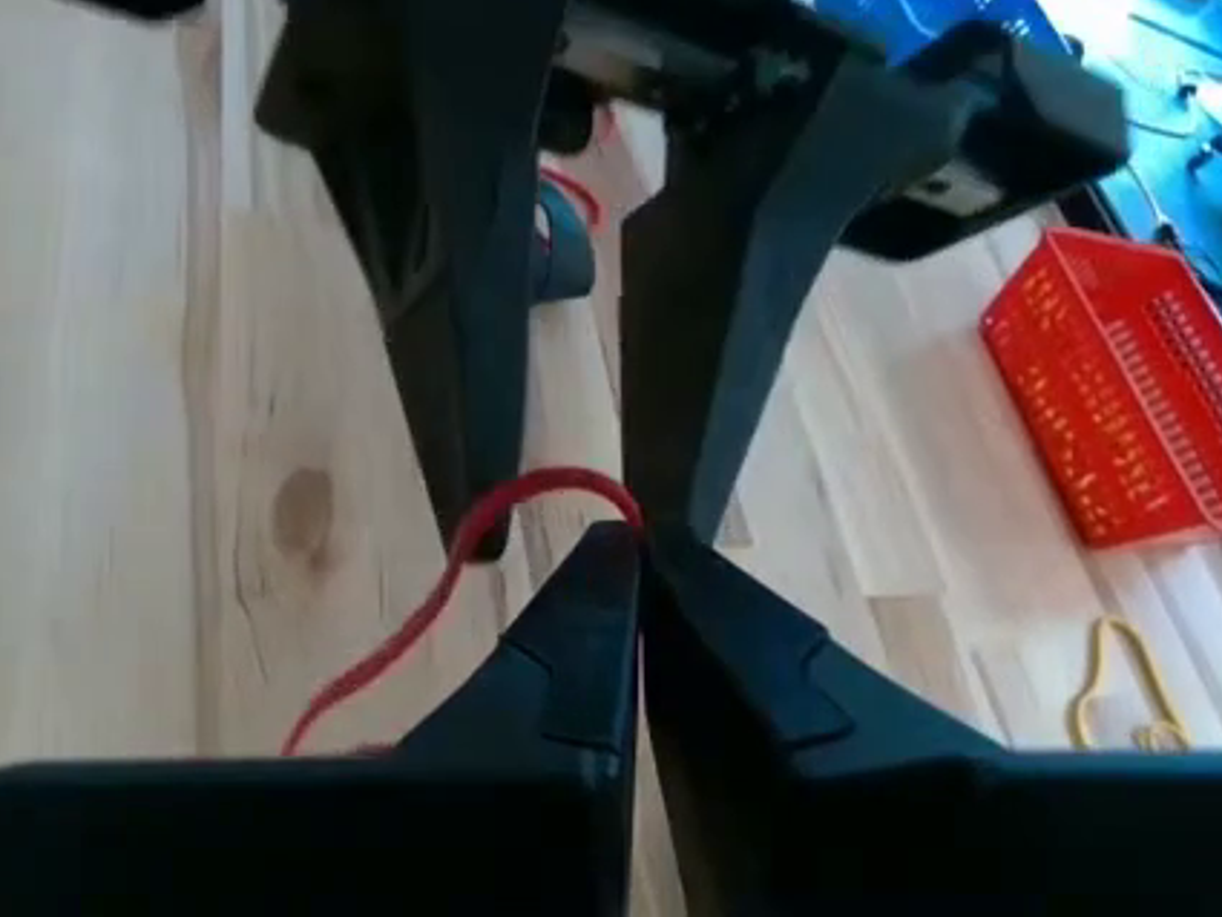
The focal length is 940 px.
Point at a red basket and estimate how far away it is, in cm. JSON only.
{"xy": [1145, 343], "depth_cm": 47.9}
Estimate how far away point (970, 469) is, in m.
0.401
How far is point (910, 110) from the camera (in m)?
0.135
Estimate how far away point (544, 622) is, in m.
0.077
